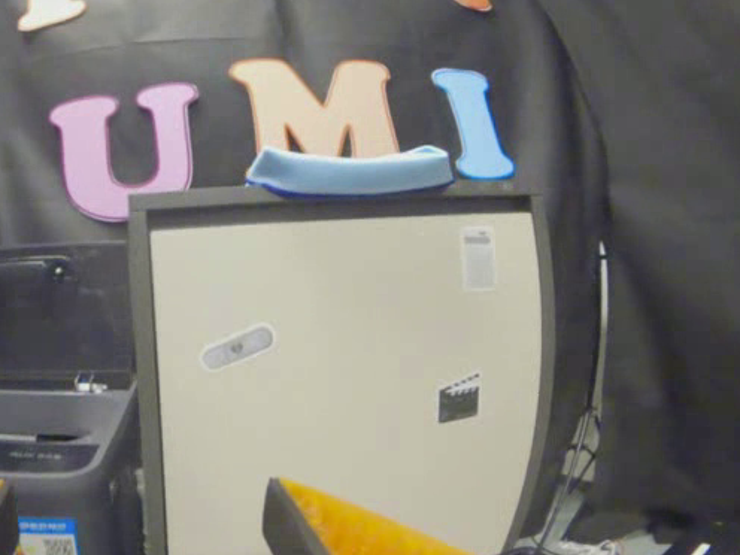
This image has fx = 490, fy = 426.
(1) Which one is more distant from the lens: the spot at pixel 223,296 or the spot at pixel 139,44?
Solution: spot at pixel 139,44
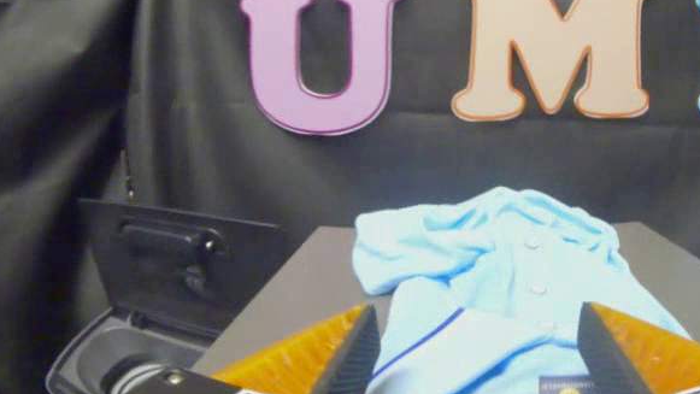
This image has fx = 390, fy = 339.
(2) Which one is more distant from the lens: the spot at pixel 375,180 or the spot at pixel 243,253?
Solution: spot at pixel 375,180
